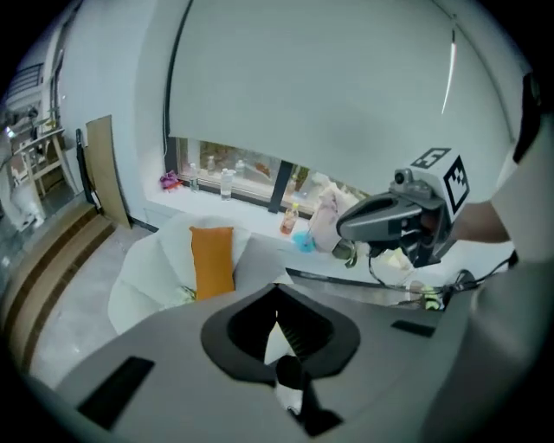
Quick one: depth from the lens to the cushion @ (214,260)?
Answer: 53.9cm
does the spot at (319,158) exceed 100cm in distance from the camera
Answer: Nope
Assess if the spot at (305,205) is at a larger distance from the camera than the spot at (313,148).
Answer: Yep
